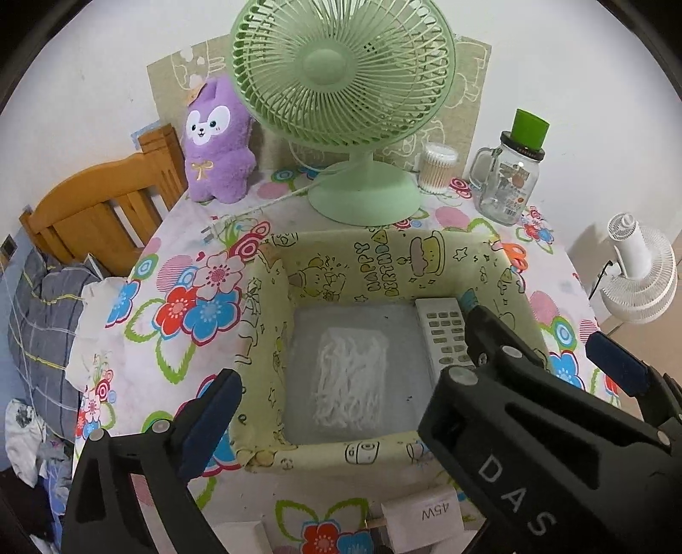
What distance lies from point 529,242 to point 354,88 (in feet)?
1.131

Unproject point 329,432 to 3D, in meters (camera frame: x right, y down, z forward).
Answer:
(-0.011, 0.102, 0.182)

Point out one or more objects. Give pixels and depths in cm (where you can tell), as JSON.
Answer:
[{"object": "box wall", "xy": [384, 269], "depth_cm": 21.5}, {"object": "white carton", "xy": [426, 518]}]

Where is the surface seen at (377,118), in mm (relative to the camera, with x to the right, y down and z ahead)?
(30, -161, 194)

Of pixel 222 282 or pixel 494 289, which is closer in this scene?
pixel 494 289

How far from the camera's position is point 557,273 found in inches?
11.80

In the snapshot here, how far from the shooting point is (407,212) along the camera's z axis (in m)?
0.351

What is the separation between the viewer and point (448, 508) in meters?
0.136

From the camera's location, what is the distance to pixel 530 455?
0.122ft

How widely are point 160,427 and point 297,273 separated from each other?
0.165 meters

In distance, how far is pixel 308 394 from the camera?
20.5 cm

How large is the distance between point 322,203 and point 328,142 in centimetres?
12.7

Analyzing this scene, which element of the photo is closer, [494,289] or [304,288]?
[494,289]

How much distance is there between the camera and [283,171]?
43.3 centimetres

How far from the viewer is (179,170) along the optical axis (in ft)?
1.304

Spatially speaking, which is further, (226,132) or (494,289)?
(226,132)

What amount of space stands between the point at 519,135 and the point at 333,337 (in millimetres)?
357

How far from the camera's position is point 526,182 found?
283mm
